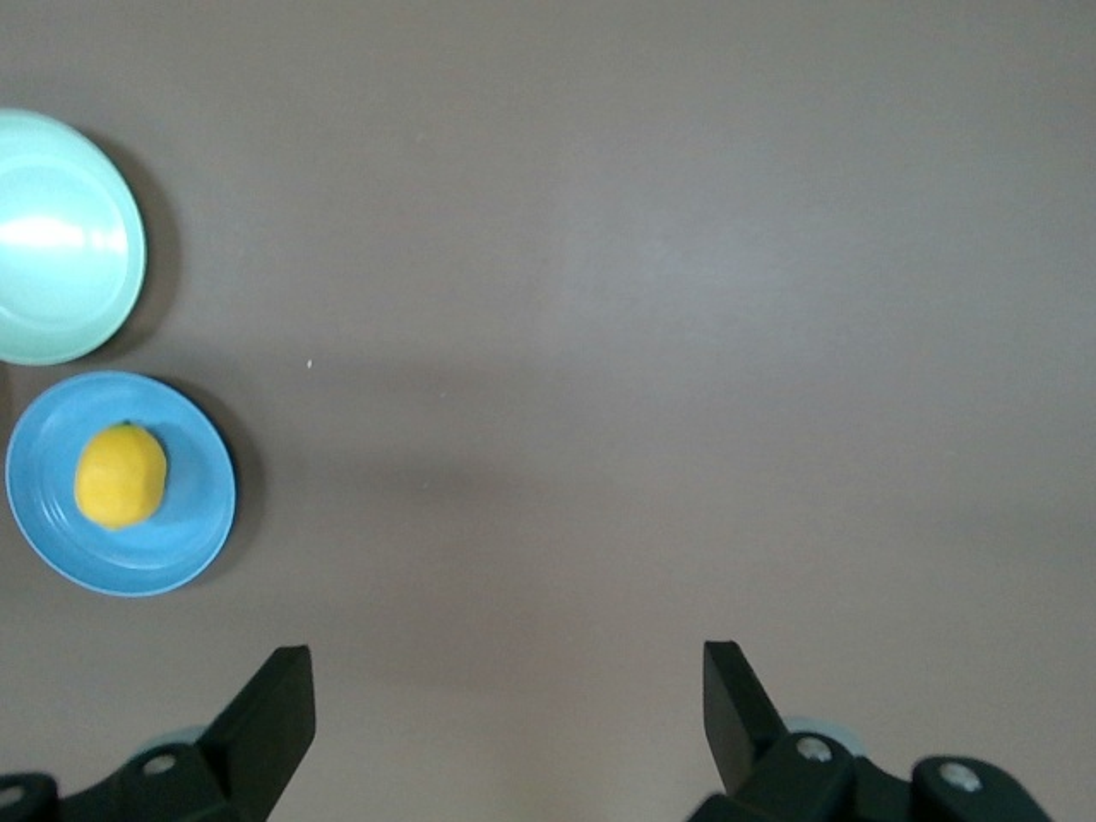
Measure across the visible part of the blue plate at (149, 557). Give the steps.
Physical span ≈ 19.5 cm
Opposite edges: (121, 372), (121, 595)
Apparent span = 595 − 372 = 223 px
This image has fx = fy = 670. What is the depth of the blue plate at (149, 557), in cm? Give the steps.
Depth = focal length × physical span ÷ apparent span = 670 × 19.5 ÷ 223 = 58.6 cm
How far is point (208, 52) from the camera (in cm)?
52.9
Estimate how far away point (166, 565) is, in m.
0.580
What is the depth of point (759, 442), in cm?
57.2
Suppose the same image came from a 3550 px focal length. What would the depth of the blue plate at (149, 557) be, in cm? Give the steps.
Depth = focal length × physical span ÷ apparent span = 3550 × 19.5 ÷ 223 = 310.4 cm
